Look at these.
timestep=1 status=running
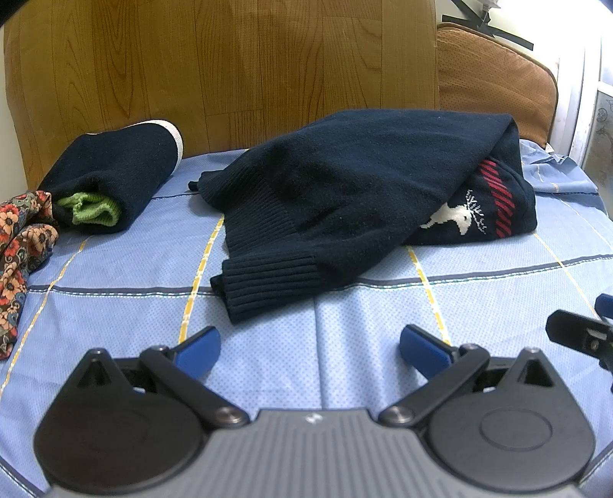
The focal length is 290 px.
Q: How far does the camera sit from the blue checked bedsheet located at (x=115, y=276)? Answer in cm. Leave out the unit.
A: 17.4
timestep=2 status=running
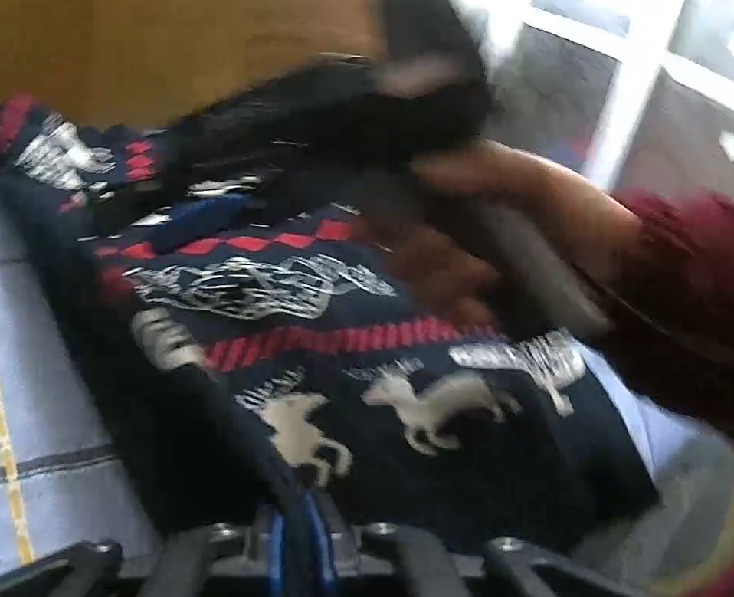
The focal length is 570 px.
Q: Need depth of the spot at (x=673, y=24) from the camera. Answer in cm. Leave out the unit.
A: 56.9
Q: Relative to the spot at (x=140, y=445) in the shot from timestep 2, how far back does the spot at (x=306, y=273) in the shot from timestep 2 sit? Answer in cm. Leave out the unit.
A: 14.9
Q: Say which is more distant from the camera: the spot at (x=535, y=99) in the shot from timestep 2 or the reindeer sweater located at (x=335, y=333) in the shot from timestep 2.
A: spot at (x=535, y=99) in the shot from timestep 2
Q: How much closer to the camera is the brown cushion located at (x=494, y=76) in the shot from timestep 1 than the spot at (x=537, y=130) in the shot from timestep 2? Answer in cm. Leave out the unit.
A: 44.5
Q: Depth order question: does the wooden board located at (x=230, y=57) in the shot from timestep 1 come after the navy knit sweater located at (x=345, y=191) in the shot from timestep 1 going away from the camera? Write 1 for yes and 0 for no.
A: 1
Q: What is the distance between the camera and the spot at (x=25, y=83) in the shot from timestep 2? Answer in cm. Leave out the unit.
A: 45.2
